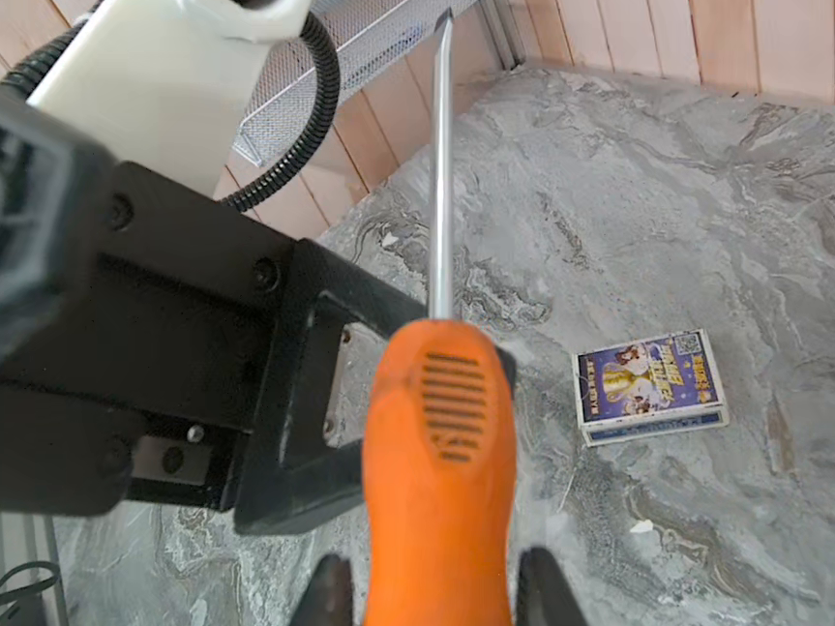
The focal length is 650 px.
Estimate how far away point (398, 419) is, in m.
0.088
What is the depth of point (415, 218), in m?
0.701
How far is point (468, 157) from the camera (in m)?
0.748
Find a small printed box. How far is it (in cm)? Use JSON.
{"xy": [650, 387], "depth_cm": 41.3}
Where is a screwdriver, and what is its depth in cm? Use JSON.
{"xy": [437, 453], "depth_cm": 8.6}
